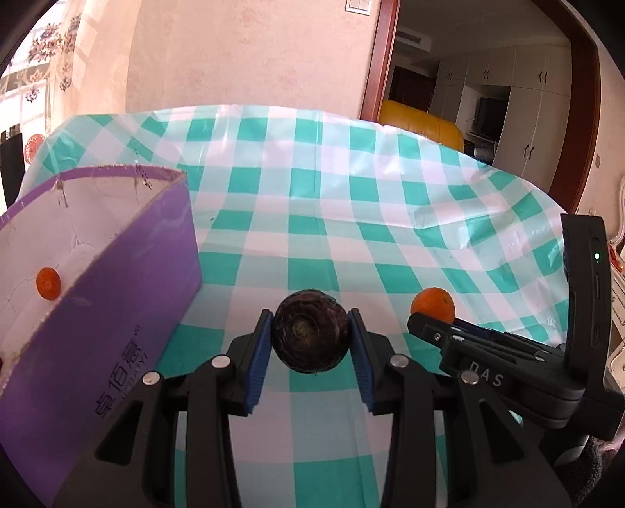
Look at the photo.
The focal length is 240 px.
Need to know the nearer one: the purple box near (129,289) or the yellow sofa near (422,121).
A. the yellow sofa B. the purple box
B.
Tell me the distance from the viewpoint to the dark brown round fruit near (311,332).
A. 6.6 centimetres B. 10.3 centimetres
B.
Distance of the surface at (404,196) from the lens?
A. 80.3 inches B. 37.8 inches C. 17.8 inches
C.
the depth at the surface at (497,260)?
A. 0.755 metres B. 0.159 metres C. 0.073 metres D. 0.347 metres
D.
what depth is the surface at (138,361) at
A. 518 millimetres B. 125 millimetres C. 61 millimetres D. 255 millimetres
B.
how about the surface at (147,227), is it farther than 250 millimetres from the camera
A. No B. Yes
A.
